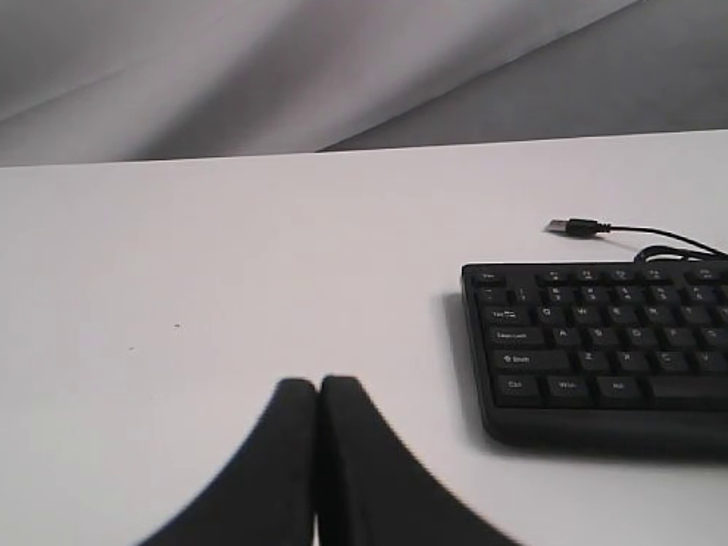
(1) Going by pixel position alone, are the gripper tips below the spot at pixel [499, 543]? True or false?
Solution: false
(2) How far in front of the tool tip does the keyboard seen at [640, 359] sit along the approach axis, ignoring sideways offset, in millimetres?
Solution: 224 millimetres
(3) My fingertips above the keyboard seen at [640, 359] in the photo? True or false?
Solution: false
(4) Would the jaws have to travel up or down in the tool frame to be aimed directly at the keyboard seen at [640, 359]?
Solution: down
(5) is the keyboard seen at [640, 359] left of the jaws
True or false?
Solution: false
